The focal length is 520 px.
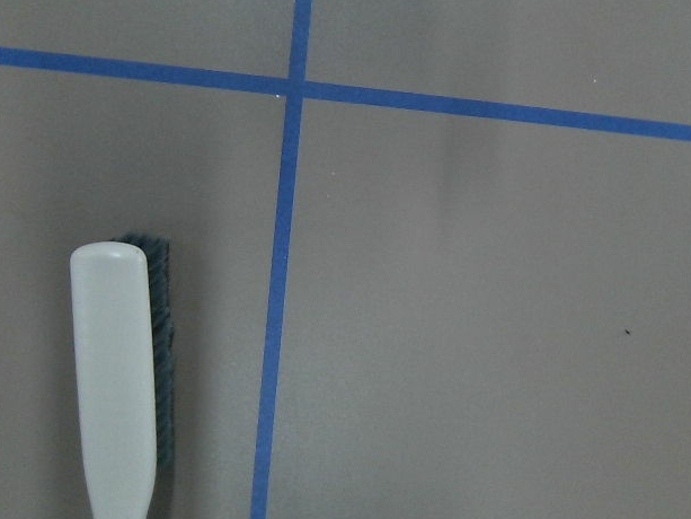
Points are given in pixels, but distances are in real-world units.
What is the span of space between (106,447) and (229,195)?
6.08 inches

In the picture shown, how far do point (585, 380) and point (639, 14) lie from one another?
0.240m

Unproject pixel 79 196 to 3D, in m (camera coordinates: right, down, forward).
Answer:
(-0.160, -0.038, 0.312)

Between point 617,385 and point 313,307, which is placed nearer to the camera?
point 313,307

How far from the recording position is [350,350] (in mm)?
335

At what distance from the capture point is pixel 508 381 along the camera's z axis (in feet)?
1.135

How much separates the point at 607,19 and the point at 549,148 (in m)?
0.088

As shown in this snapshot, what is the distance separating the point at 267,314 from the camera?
328mm

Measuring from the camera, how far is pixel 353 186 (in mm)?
325

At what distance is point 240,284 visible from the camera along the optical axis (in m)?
0.325

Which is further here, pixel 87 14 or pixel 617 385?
pixel 617 385

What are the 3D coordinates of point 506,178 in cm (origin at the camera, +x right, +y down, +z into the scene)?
(10.3, -5.1, 33.2)

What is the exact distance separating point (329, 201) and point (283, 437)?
0.505 feet

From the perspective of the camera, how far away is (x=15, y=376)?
320 mm

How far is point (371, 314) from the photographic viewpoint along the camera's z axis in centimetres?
33.4

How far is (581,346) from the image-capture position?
1.140ft

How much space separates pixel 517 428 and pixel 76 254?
290mm

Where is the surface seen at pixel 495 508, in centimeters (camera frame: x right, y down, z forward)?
(10.1, 16.8, 35.4)

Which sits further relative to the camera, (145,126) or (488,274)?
(488,274)

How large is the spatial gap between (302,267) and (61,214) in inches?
5.82

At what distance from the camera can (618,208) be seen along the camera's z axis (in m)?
0.340
